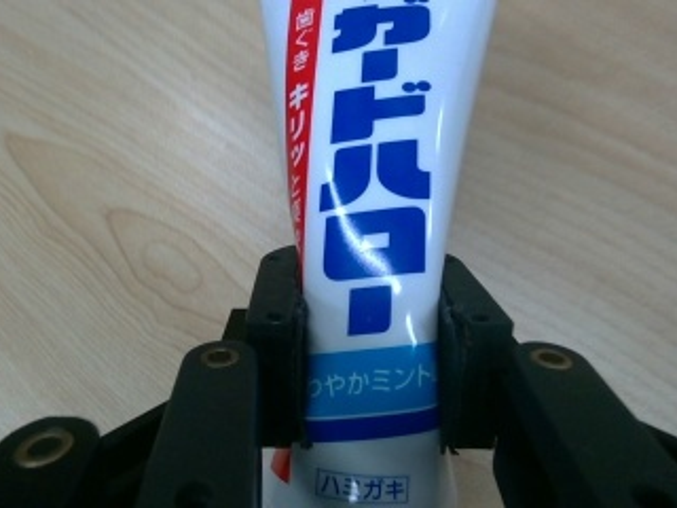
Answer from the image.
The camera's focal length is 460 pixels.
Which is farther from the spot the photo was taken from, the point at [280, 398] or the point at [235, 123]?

The point at [235, 123].

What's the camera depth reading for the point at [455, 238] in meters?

~0.149m.

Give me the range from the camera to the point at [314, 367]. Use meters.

~0.082m.

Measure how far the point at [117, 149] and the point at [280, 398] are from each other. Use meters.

~0.130m.

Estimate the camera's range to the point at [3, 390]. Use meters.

~0.149m.

